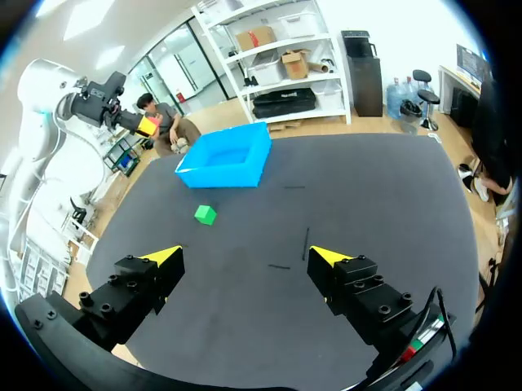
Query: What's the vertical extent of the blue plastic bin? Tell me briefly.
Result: It stands 72 mm high.
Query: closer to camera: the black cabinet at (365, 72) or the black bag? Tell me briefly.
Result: Closer: the black cabinet
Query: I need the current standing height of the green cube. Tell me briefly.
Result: It stands 27 mm high.
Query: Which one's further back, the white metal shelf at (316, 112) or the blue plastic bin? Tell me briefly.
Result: The white metal shelf is further.
